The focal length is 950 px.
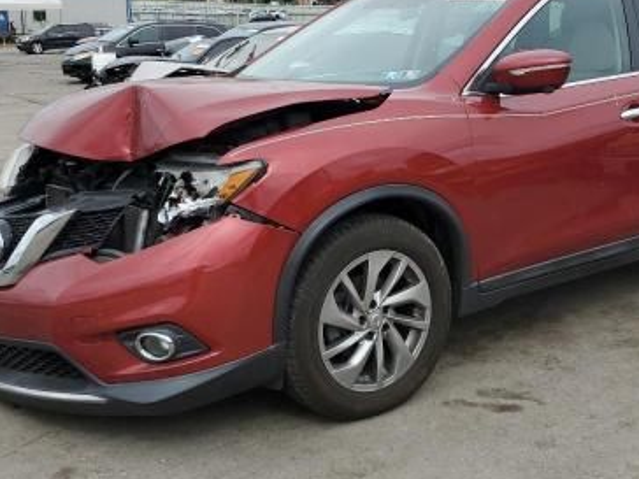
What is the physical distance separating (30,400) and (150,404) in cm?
50

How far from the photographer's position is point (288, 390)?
3504 millimetres

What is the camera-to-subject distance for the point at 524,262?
4070mm

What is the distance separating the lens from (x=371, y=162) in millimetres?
3503

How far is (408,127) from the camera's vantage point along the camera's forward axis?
3.63 metres

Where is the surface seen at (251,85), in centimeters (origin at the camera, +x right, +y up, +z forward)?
(-27, 63, 389)

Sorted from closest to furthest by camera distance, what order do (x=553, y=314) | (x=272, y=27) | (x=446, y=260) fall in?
(x=446, y=260) → (x=553, y=314) → (x=272, y=27)

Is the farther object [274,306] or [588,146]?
[588,146]

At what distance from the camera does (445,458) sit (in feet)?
11.0

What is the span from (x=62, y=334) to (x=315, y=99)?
4.06 ft

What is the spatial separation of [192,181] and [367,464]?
3.87 feet

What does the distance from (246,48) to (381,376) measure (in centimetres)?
1044

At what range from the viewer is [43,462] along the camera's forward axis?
343 centimetres

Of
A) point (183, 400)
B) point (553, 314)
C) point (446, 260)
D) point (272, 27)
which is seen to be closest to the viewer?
point (183, 400)

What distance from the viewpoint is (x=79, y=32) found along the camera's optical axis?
4921 centimetres

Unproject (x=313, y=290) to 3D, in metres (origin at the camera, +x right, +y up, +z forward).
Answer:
(-0.02, -0.18, 3.39)

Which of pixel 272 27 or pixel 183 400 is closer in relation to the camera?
pixel 183 400

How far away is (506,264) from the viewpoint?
4005 millimetres

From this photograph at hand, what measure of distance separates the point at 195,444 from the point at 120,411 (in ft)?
1.18

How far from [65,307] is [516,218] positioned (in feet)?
6.11

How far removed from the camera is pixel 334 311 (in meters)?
3.49

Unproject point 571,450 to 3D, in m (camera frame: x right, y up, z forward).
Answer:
(0.91, -0.76, 3.38)

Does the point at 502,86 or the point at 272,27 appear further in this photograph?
the point at 272,27
